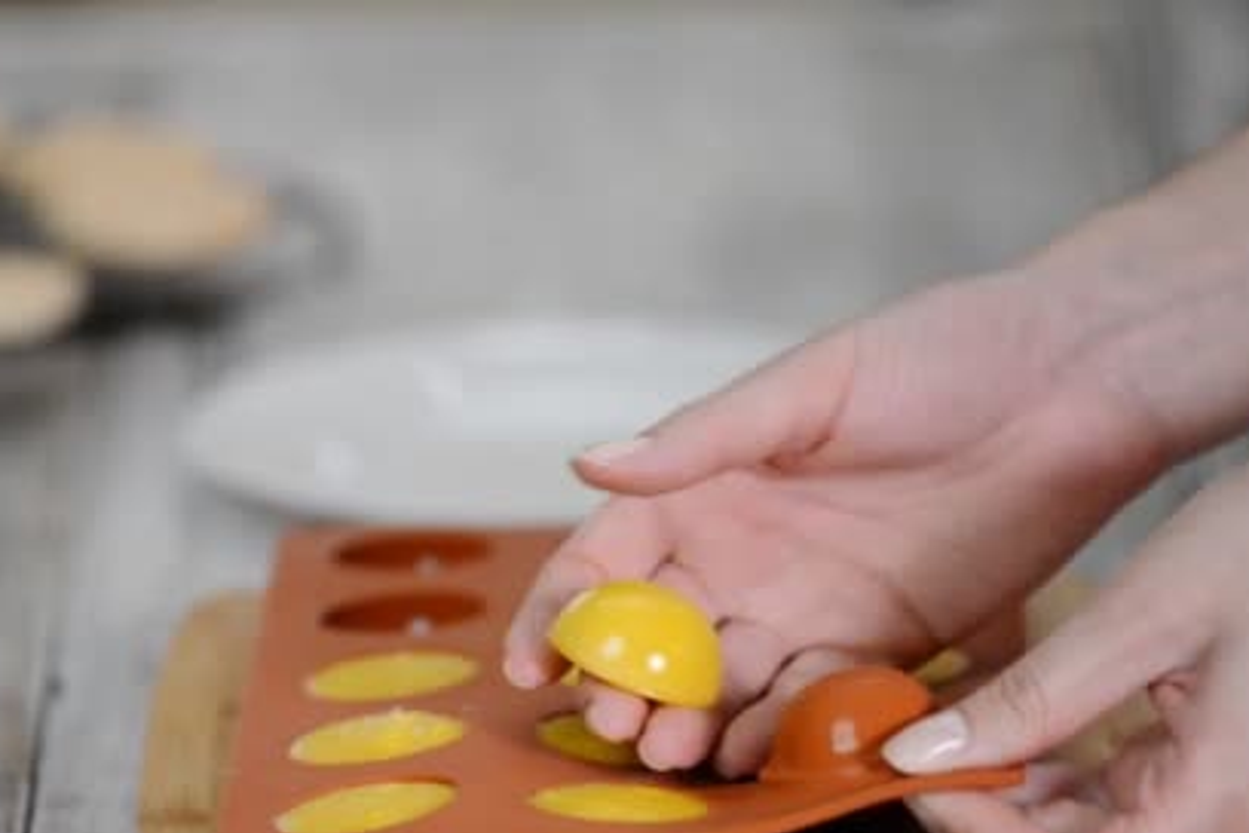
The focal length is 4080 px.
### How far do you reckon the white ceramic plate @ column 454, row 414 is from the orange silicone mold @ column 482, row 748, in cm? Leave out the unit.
35.3

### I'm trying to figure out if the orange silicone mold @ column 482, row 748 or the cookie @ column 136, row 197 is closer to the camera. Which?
orange silicone mold

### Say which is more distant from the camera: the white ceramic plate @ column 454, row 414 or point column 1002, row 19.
point column 1002, row 19

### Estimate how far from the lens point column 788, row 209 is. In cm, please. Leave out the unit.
144.9

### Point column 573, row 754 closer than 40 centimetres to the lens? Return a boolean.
false

